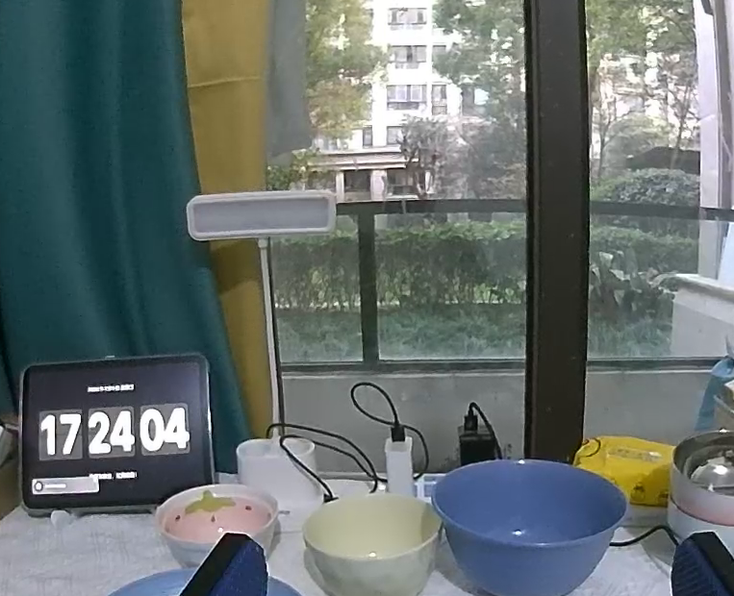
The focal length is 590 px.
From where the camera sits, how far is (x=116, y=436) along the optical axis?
0.641 metres

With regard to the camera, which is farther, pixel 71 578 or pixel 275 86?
pixel 275 86

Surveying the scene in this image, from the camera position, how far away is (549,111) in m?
0.687

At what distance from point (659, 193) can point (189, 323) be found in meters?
0.616

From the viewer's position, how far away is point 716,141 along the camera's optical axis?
0.689m

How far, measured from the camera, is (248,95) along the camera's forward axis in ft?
2.054

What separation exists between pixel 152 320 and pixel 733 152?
795mm

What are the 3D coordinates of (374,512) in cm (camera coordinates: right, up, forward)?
(0.4, -19.7, 52.2)

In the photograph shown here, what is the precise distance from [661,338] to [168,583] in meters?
0.674

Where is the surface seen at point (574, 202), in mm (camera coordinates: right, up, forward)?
(253, 123, 697)

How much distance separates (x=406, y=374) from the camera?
32.28 inches

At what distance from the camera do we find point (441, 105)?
761mm

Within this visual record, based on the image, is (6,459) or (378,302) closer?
(6,459)

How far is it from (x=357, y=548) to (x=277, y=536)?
0.349 feet

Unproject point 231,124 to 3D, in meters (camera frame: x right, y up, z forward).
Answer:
(-0.154, 0.194, 0.630)

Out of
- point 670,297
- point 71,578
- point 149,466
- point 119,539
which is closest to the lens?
point 71,578

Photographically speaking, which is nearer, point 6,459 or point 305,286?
point 6,459

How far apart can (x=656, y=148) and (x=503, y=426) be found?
1.464 feet

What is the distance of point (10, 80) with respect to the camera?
0.633 m

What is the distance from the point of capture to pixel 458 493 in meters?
0.502

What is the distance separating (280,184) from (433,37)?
0.284 metres

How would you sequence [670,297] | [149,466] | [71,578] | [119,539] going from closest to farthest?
[71,578], [119,539], [149,466], [670,297]

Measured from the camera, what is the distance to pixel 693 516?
41.0 cm
